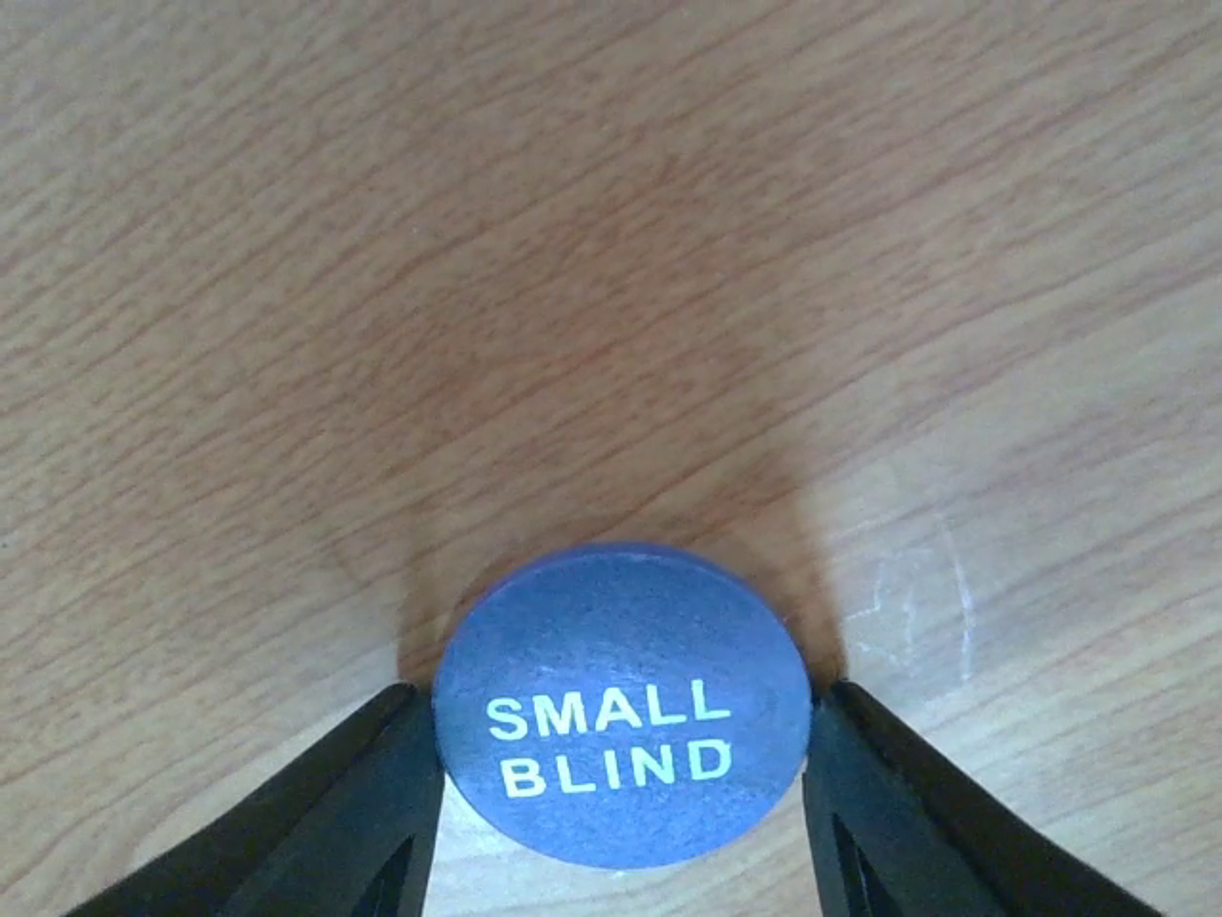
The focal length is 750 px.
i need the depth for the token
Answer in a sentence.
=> The distance between the camera and the token comes out to 8.7 centimeters.
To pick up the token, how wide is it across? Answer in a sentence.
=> A grasp on the token requires a jaw opening of about 4.4 centimeters.
